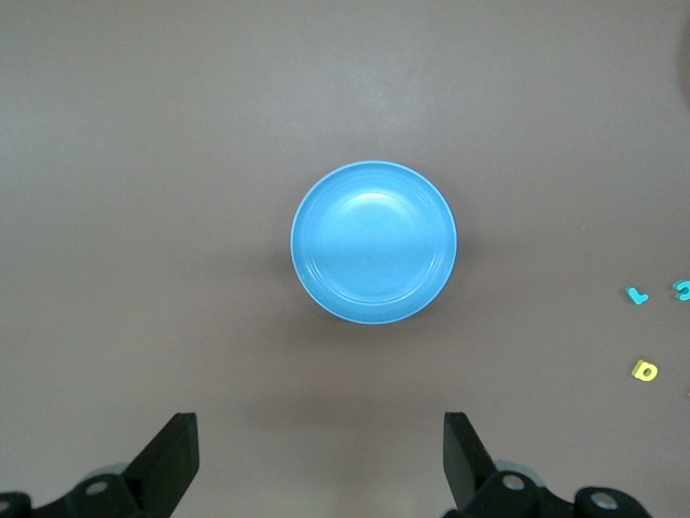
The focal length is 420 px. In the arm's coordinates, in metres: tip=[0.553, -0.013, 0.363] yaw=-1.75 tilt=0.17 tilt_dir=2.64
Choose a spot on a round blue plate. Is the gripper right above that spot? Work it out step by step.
Round blue plate: pixel (374, 237)
Spot straight below the gripper: (355, 240)
Error right in the image ≈ 0.023 m
Error up in the image ≈ 0.003 m
Image right, in the arm's axes = (cos(yaw), sin(yaw)) = (cos(-1.75), sin(-1.75)) = (-0.178, -0.984)
Image up, in the arm's axes = (-sin(yaw), cos(yaw)) = (0.984, -0.178)
Move = error right × image right + error up × image up = 0.023 × (-0.178, -0.984) + 0.003 × (0.984, -0.178) = (-0.001, -0.023) m
Goal = tip + move = (0.553, -0.013) + (-0.001, -0.023) = (0.552, -0.036) m
Distance to move = √((-0.001)² + (-0.023)²) = 0.023 m
Lined up (within 0.02 m)? 0.023 ≥ 0.02, so no
